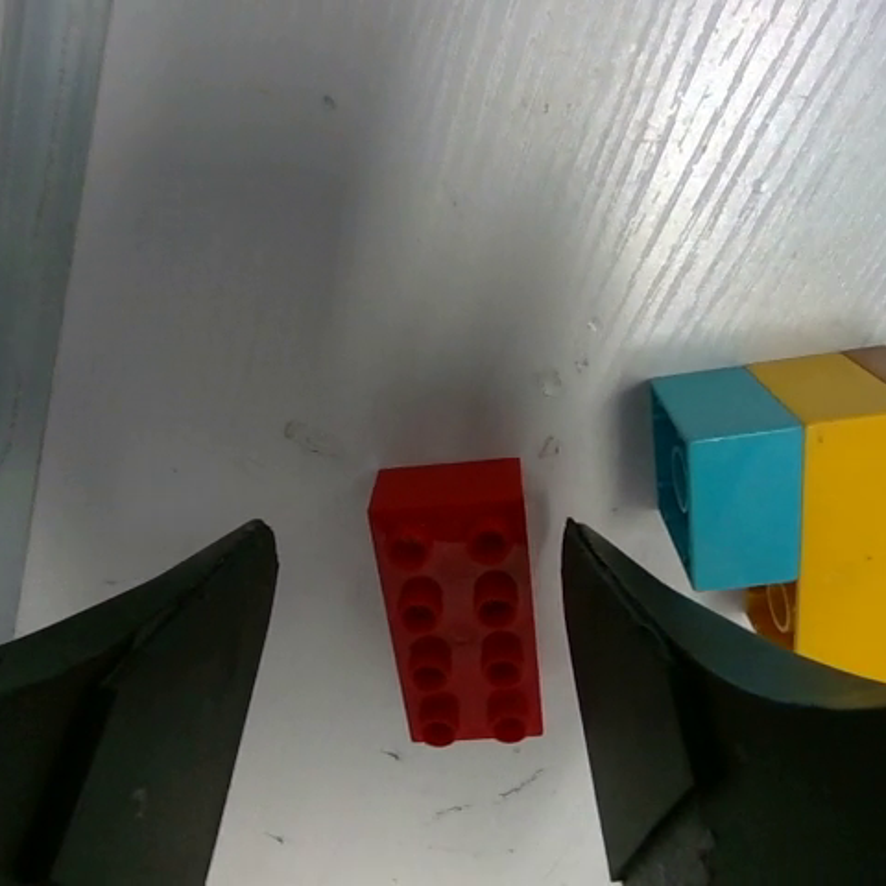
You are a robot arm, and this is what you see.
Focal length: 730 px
To put the yellow-orange lego at x=862, y=429 dead centre, is aiming the camera a bit more to the right the correct fix?
Answer: yes
When swapping the red lego at x=443, y=521 and the blue lego at x=728, y=438, which object travels toward the right of the frame: the blue lego at x=728, y=438 or the red lego at x=443, y=521?
Answer: the red lego
If the blue lego at x=728, y=438 and the yellow-orange lego at x=862, y=429 were accidentally swapped, on which side of the blue lego at x=728, y=438 would the yellow-orange lego at x=862, y=429 then be, right or left?
Answer: left
